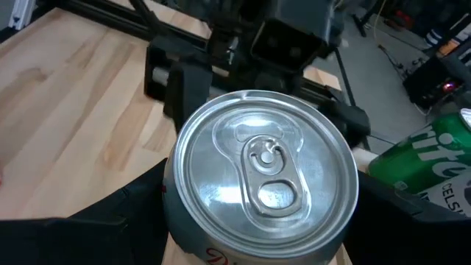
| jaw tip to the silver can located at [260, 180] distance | 1.6 inches. |
